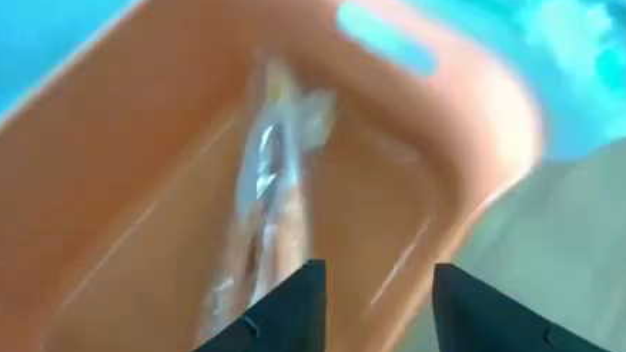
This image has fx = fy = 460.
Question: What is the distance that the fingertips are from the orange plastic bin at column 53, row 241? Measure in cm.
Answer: About 13.7 cm

